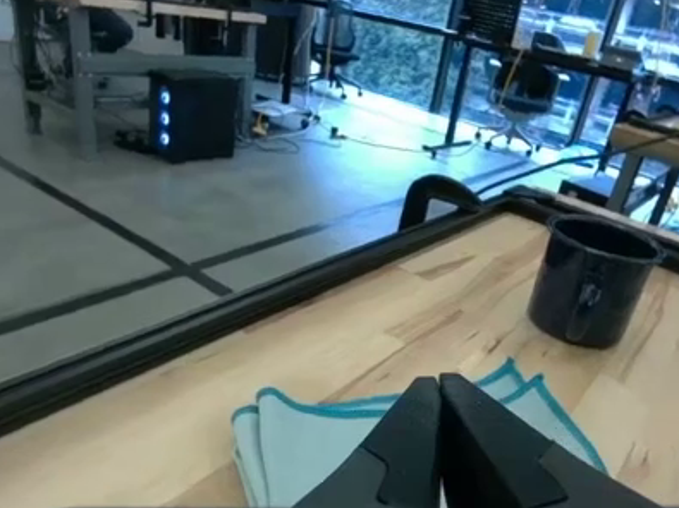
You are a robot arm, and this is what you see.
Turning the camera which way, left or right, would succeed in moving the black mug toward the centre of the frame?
right
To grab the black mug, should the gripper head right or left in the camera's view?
right
